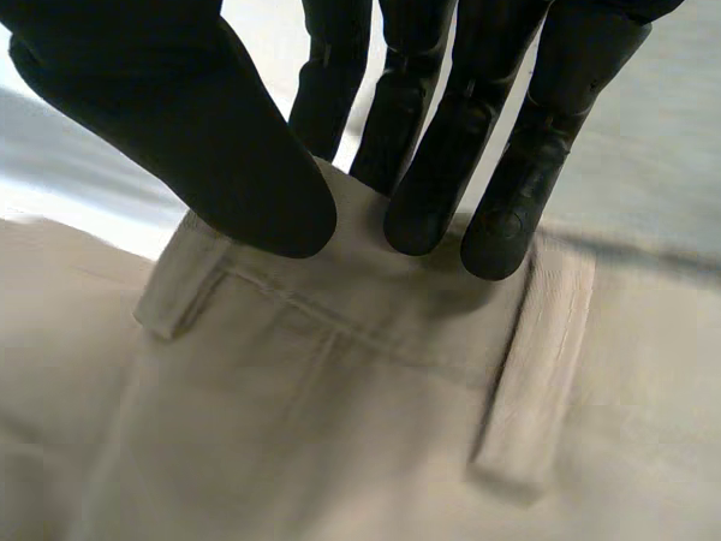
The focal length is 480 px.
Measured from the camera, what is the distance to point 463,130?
12.0cm

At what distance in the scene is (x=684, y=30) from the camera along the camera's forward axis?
57.7 centimetres

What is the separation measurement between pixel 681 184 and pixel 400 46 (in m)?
0.56

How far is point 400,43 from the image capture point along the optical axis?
0.436 ft

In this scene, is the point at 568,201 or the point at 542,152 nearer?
the point at 542,152

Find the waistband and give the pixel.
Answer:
(364, 295)

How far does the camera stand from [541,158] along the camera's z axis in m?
0.11

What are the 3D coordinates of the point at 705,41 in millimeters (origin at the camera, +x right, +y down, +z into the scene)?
(405, -269, 561)

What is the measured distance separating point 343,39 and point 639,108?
0.59 metres

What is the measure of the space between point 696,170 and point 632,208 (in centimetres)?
7.5

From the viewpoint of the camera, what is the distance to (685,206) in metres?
0.55

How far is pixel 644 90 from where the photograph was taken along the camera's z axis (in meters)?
0.60

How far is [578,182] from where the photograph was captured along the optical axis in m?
0.63

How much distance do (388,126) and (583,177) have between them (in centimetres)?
57.5

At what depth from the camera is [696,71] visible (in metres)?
0.56

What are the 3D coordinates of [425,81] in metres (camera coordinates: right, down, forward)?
(0.019, -0.056, 0.140)
